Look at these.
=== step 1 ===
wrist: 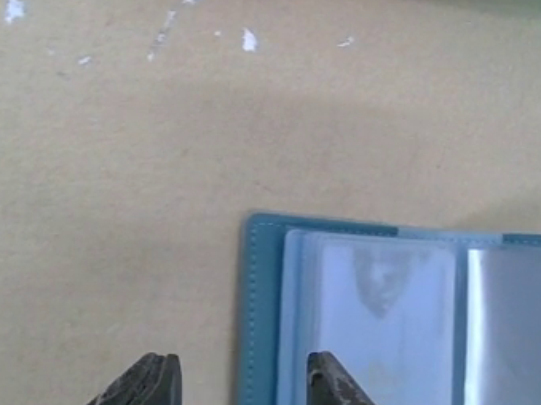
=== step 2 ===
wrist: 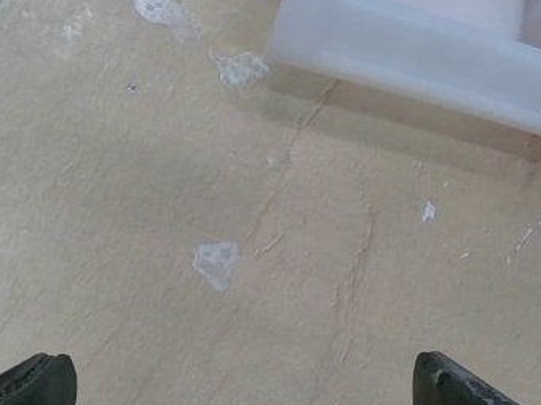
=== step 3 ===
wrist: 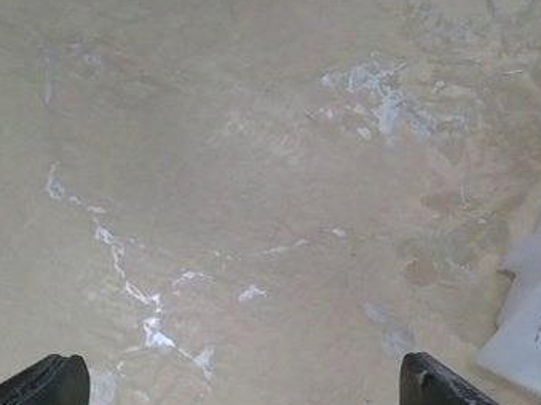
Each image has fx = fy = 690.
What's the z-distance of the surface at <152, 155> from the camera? 33.8 cm
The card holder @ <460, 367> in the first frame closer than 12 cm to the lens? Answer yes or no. No
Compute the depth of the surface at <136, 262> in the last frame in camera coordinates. 32.5 cm
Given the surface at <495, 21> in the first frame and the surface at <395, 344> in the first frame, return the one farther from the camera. The surface at <495, 21> in the first frame
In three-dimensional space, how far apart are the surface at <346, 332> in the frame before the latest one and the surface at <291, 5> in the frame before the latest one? 11.4 cm
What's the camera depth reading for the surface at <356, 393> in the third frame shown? 31.5 cm
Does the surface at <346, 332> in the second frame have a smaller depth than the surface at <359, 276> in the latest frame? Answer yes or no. Yes
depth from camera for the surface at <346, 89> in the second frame 26.0 cm
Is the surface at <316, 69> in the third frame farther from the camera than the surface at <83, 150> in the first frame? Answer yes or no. Yes
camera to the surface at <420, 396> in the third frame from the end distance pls 22.7 cm
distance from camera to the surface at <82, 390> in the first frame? 19.2 cm
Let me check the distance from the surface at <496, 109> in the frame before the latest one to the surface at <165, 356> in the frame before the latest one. 14.2 cm
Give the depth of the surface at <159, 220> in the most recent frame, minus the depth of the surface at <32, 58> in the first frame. 13.6 cm
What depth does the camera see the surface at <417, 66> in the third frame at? 35.8 cm
